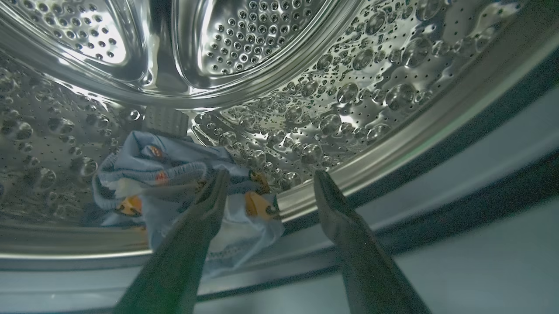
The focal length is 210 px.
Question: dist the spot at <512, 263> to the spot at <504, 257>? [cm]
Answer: approximately 0.6 cm

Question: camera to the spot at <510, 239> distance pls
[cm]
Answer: approximately 14.4 cm

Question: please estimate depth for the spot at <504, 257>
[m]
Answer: approximately 0.145 m

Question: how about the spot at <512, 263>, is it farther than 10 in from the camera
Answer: no

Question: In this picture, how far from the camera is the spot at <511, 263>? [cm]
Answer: approximately 14.2 cm

